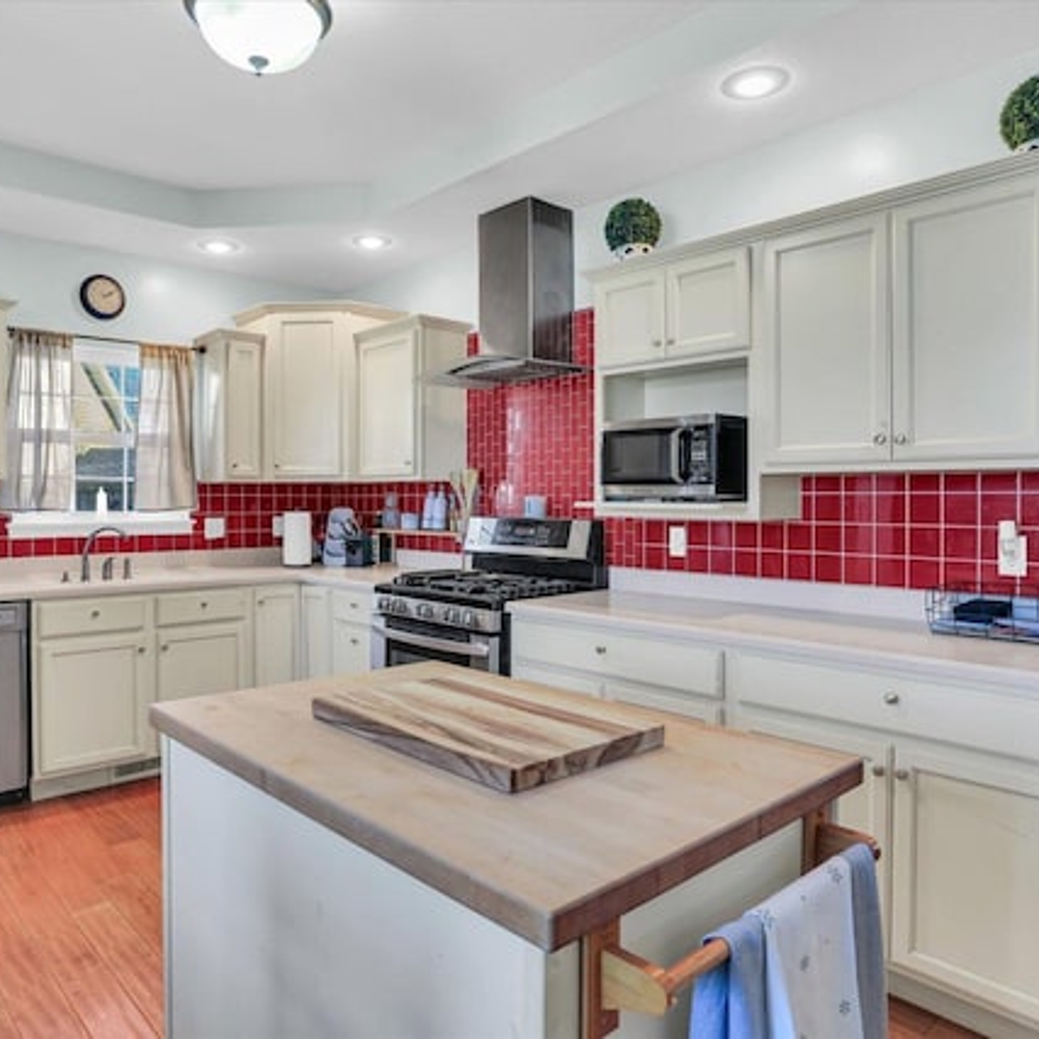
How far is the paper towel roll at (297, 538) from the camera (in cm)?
468.0
